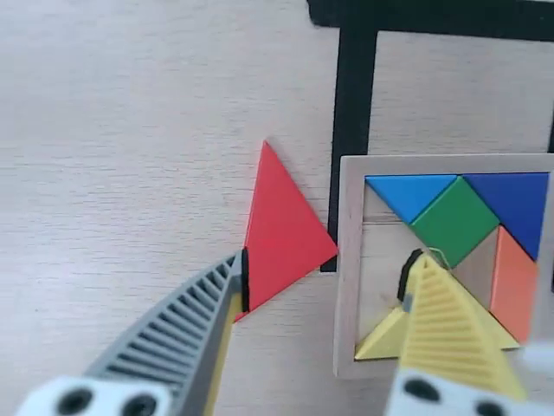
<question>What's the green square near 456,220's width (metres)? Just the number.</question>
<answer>0.035</answer>
